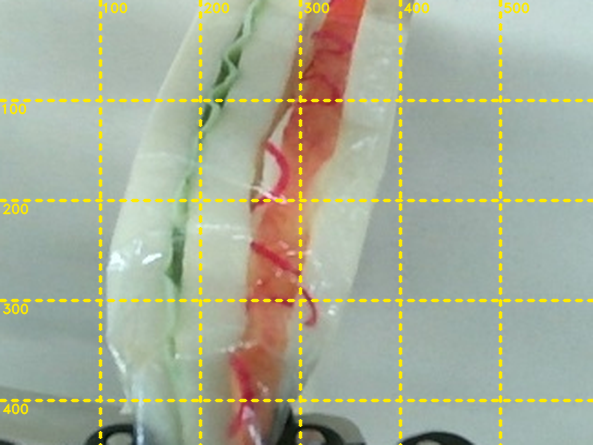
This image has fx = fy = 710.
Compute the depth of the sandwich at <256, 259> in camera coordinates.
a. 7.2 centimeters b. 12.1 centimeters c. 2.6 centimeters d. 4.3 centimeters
b.
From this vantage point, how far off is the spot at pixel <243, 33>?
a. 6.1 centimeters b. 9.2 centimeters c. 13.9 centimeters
c.
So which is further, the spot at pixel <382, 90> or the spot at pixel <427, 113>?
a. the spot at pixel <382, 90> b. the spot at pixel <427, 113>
b.
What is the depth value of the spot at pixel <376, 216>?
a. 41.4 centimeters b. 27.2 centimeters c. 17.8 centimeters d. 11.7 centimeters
b.
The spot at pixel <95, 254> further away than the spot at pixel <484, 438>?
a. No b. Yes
a.
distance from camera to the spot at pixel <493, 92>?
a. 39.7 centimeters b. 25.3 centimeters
b.
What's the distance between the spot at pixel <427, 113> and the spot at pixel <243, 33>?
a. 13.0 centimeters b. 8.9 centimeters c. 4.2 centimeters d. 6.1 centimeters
a.
